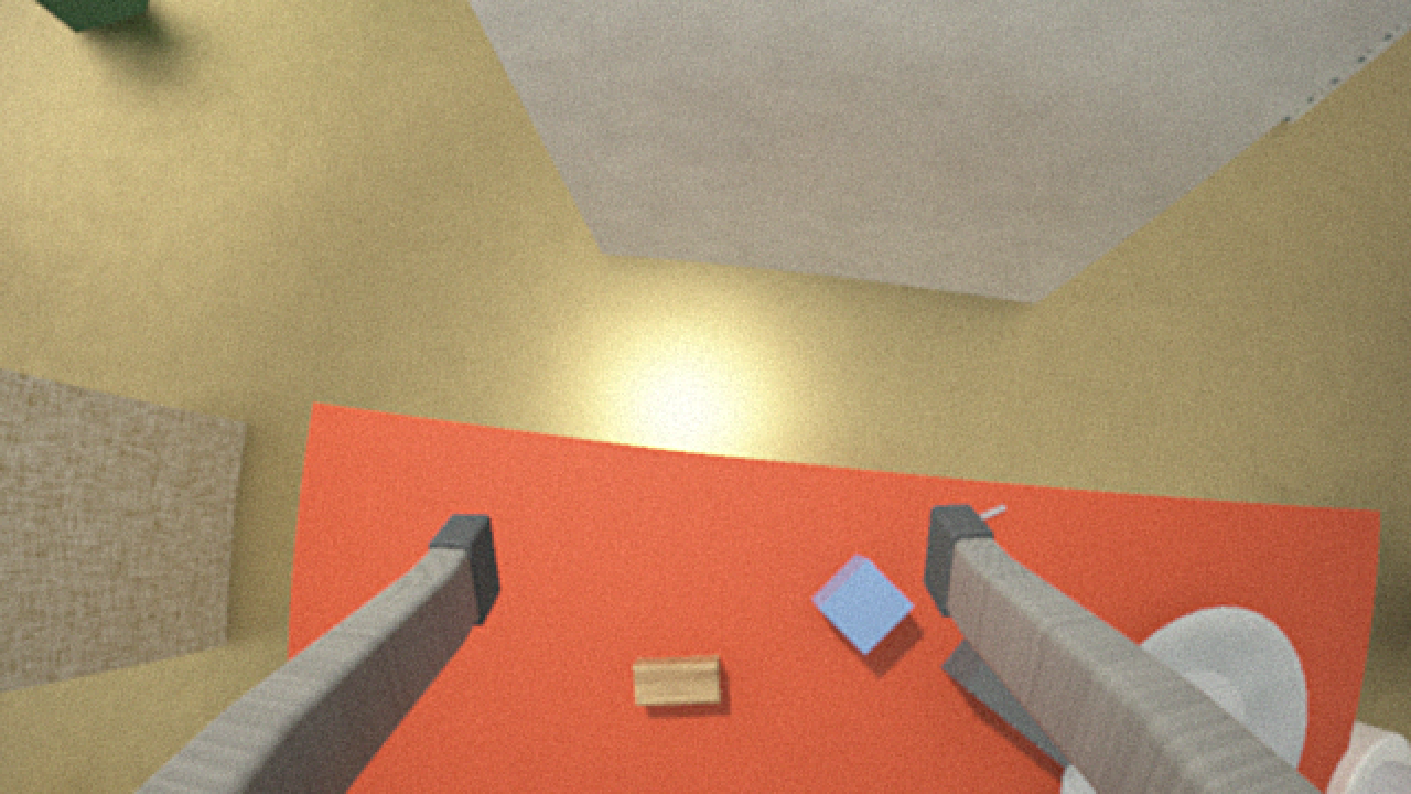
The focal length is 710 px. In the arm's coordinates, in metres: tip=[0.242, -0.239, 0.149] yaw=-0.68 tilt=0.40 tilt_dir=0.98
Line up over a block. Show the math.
Block: pixel (863, 603)
Spot straight below the gripper: (726, 524)
Gap right in the image ~ 0.064 m
Gap up in the image ~ -0.038 m
Image right, in the arm's axes = (cos(yaw), sin(yaw)) = (cos(-0.68), sin(-0.68)) = (0.778, -0.629)
Image up, in the arm's axes = (-sin(yaw), cos(yaw)) = (0.629, 0.778)
Move = gap right * image right + gap up * image up = 0.064 * (0.778, -0.629) + (-0.038) * (0.629, 0.778) = (0.026, -0.070) m
Goal = tip + move = (0.242, -0.239) + (0.026, -0.070) = (0.268, -0.309) m
Length of the move = sqrt(0.026**2 + (-0.070)**2) = 0.075 m
Lined up to begin with (within 0.02 m)? 0.075 >= 0.02, so no
